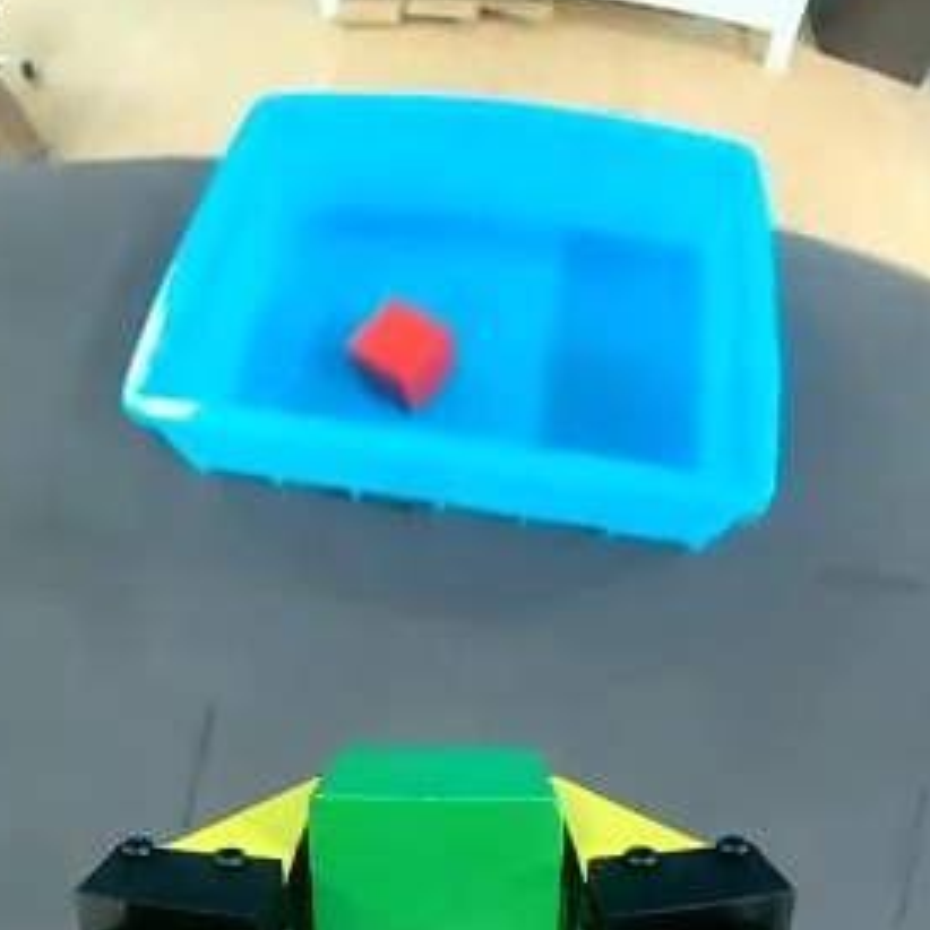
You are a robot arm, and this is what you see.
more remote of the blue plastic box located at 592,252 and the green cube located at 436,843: blue plastic box
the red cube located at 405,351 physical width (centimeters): 3.9
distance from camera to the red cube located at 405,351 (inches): 10.9
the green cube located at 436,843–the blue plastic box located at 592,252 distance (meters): 0.299
